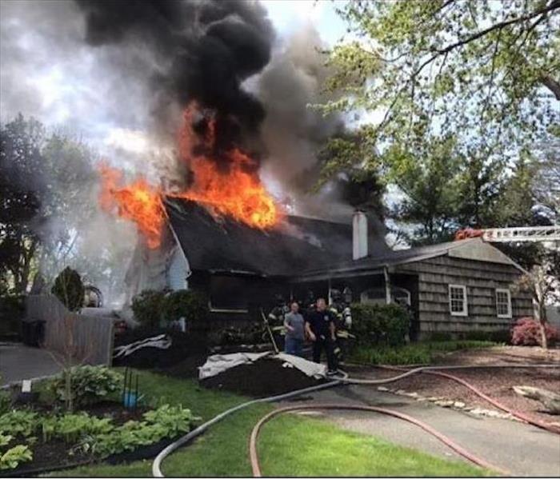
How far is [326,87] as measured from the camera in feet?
48.4

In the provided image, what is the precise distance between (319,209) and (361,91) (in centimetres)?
1393

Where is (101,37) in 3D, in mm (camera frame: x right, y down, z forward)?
(-6114, -6893, 17812)

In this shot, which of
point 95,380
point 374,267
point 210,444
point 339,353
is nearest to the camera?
point 210,444

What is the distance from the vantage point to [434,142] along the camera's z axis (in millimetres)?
14312

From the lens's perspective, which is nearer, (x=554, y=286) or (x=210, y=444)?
(x=210, y=444)

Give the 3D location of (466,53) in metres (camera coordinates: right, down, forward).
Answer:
(4.80, -4.81, 13.45)

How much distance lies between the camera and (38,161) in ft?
94.9

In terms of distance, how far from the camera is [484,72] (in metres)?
13.8

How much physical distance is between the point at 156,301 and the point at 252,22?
11.3m

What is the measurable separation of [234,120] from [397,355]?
1230cm

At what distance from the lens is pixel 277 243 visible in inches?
864

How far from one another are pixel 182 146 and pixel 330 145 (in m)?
8.05

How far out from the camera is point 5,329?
21.9 metres

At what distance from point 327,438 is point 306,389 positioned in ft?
10.4

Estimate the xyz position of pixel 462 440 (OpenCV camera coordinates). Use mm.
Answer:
(2114, 2332, 6051)

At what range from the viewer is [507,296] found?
2069 cm

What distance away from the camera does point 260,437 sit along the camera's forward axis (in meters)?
5.93

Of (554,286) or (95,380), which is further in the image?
(554,286)

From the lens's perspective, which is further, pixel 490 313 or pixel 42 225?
pixel 42 225

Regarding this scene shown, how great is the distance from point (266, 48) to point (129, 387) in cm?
1588

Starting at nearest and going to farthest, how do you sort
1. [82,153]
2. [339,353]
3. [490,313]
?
[339,353] → [490,313] → [82,153]

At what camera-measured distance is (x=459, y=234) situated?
24.2 m
